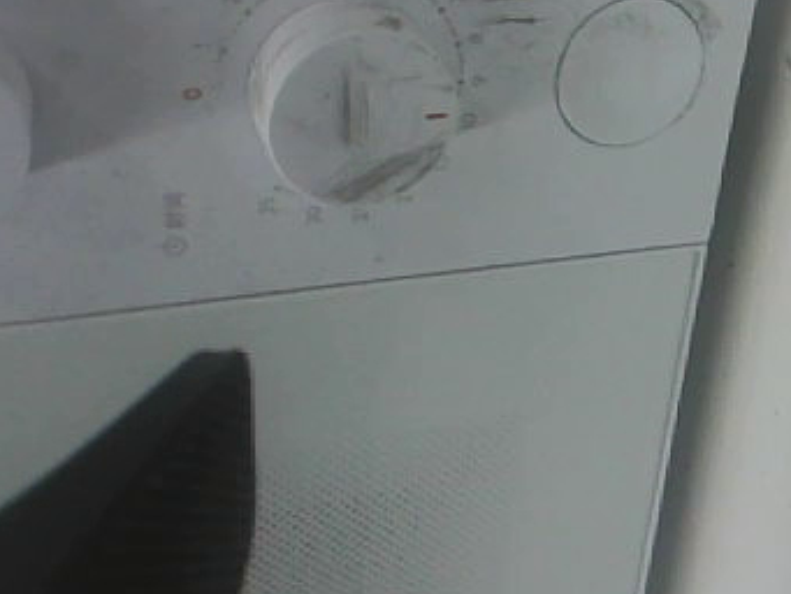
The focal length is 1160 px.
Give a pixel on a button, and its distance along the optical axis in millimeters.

(632, 70), 248 millimetres

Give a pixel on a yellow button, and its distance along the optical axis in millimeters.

The camera can't see the yellow button from here.

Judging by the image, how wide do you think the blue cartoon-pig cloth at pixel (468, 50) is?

I can't answer that: there isn't a blue cartoon-pig cloth in the photo.

